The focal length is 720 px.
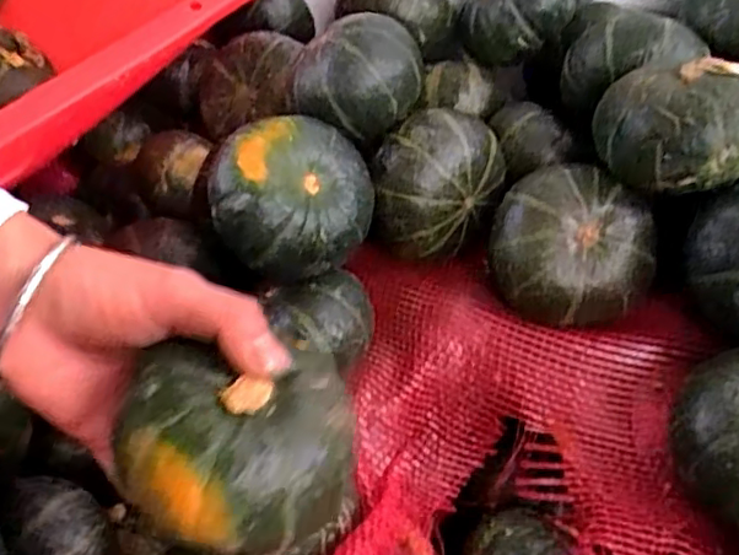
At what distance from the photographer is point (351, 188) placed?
43.6 centimetres

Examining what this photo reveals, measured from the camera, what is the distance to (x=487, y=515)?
1.361 ft

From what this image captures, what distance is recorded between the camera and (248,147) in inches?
16.39

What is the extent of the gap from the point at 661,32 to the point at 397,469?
32.7cm

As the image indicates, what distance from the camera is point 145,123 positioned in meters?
0.635

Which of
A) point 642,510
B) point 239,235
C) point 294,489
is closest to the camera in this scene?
point 294,489

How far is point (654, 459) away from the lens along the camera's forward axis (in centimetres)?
39.3

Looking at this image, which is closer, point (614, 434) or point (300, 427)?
point (300, 427)

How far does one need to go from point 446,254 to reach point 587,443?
150 mm

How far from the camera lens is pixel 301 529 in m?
0.274

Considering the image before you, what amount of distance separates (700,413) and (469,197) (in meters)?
0.185

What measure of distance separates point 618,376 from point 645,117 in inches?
5.85

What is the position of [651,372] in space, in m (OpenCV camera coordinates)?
(0.164, 0.055, 0.420)

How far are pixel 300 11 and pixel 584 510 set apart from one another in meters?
0.457

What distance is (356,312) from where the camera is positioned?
0.436 meters

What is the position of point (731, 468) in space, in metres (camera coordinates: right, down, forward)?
(0.170, 0.090, 0.340)

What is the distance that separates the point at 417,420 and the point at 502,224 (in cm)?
13.1

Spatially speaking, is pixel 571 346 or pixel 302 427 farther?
pixel 571 346

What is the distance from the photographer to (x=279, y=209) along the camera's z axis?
40.5 centimetres

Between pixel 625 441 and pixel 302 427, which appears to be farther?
pixel 625 441

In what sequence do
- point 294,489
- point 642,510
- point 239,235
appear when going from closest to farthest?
1. point 294,489
2. point 642,510
3. point 239,235

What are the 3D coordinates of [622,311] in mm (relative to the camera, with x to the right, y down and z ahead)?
(150, 20, 426)

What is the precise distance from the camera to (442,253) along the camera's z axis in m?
0.480
